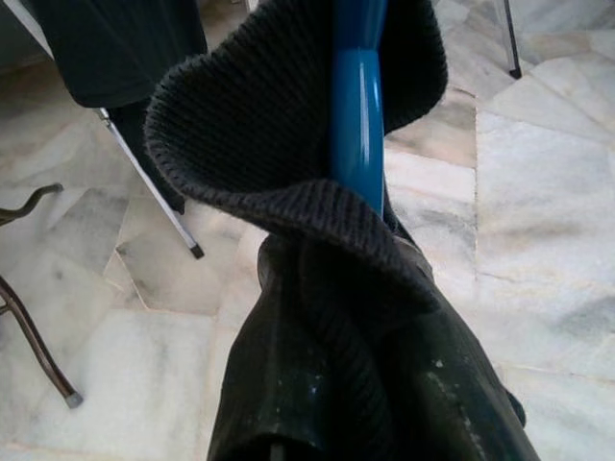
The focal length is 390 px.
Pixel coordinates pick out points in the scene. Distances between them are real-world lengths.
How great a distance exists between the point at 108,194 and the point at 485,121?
106.6 centimetres

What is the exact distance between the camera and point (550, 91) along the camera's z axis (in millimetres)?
1135

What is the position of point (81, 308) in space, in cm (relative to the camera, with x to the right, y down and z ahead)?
(-52.8, 18.0, 88.3)

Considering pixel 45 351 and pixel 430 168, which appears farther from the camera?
pixel 430 168

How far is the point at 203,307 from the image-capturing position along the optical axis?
0.864m

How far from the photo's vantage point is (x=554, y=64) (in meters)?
1.196

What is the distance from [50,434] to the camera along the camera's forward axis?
0.761m

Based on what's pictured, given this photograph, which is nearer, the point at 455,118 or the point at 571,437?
the point at 571,437

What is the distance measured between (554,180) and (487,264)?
312 mm

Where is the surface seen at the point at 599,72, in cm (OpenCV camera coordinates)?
(85.5, -47.1, 116.2)

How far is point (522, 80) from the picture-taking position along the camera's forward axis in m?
1.169

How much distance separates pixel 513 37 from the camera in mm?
1121

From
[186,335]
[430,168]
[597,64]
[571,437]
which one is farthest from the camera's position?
[597,64]

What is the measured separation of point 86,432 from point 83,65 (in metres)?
0.676

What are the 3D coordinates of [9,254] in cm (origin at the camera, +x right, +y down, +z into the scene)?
(-76.8, 6.1, 97.9)

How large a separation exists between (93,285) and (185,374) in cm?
32.5

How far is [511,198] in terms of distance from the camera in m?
0.951

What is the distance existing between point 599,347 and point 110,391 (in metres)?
0.976

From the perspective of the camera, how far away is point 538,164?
99.7 cm

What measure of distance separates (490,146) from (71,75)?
37.60 inches

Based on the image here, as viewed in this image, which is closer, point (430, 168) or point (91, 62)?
point (91, 62)

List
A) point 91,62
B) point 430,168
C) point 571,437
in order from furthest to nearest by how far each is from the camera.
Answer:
1. point 430,168
2. point 571,437
3. point 91,62

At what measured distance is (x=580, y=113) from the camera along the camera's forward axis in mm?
1078
